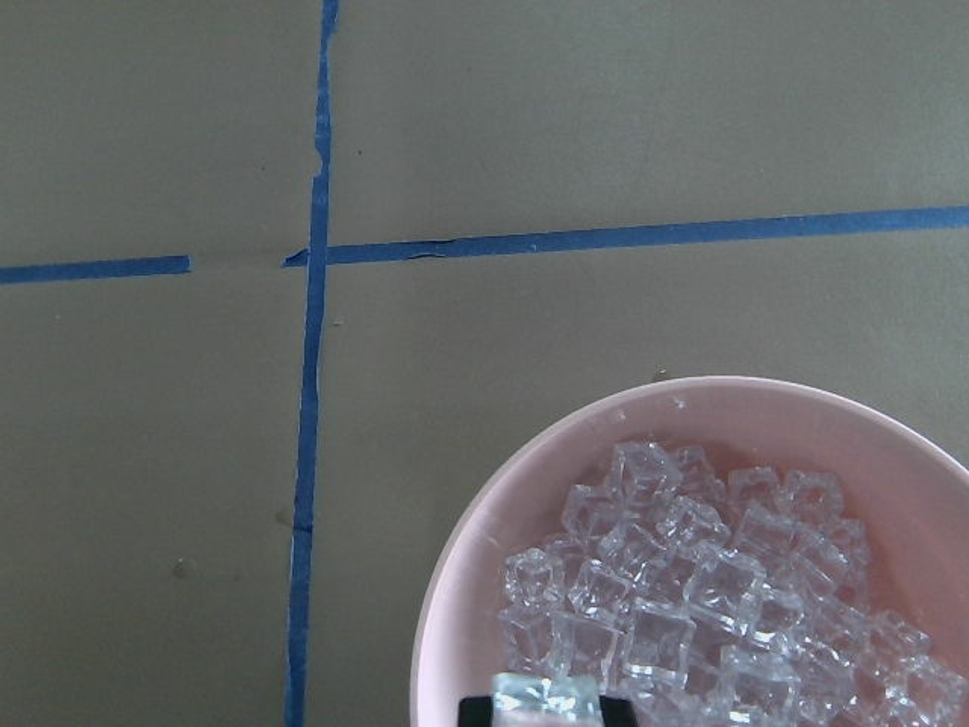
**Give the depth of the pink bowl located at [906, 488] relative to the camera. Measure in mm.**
240 mm

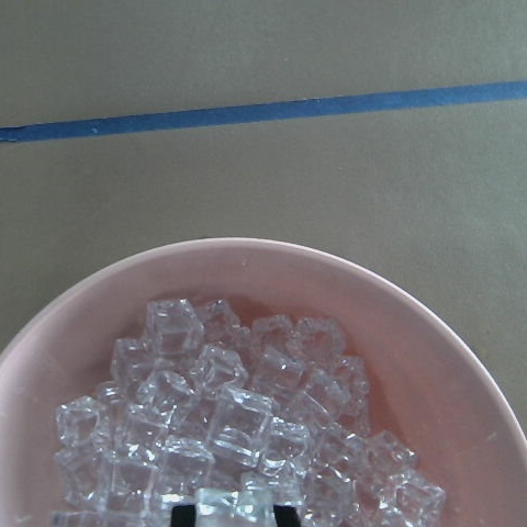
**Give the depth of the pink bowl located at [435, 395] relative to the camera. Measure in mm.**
198 mm

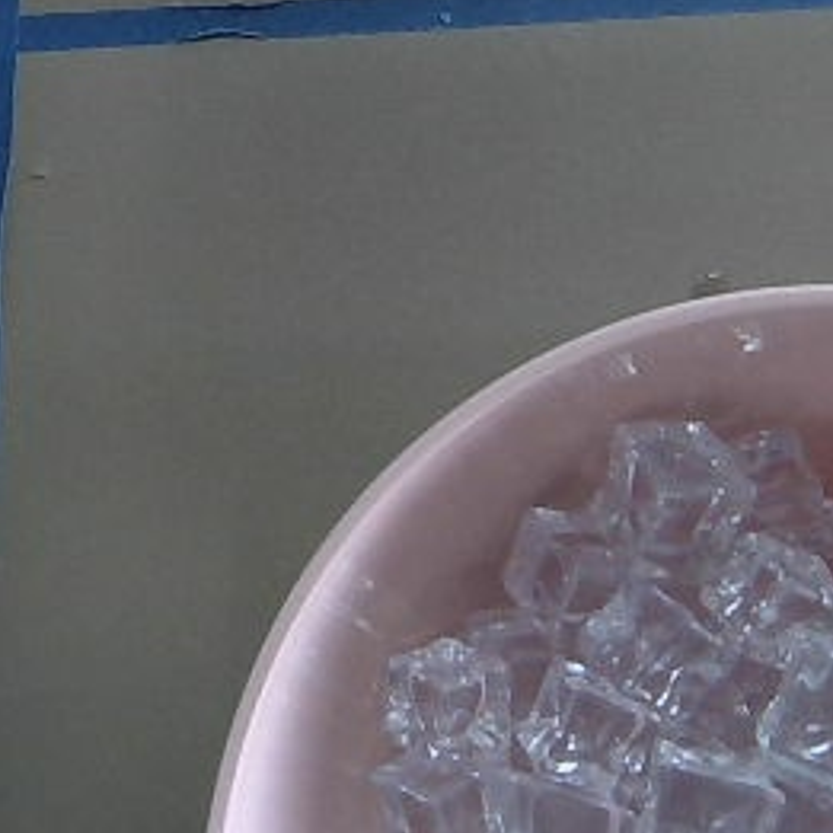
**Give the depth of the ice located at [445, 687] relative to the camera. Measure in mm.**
289 mm

